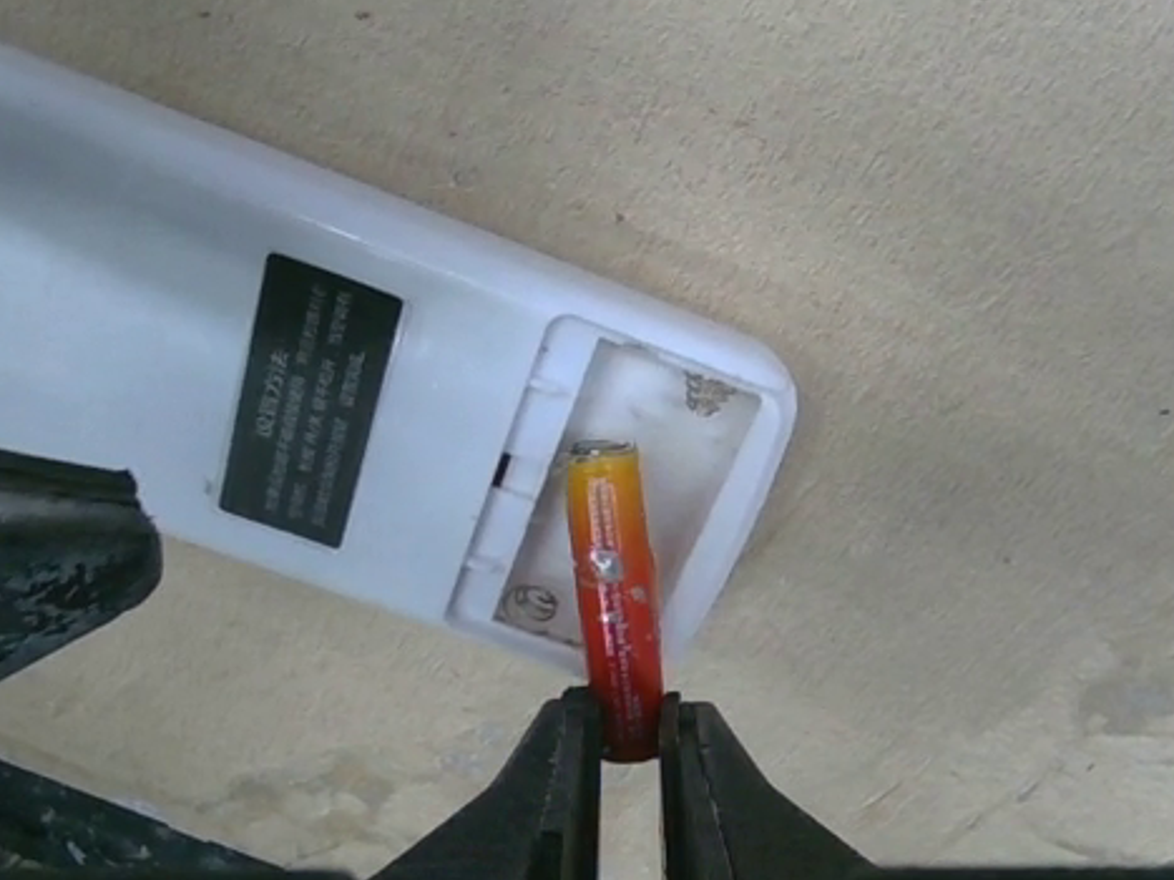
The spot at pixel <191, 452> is 19 millimeters above the table.
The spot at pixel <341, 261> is 18 millimeters above the table.
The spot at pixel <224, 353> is 19 millimeters above the table.
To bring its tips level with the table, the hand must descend 28 millimeters.
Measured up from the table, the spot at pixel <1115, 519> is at 0 millimeters.
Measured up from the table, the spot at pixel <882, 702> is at 0 millimeters.
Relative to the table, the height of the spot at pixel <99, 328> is 19 millimeters.
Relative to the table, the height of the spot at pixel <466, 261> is 17 millimeters.
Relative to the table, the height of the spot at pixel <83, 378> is 19 millimeters.
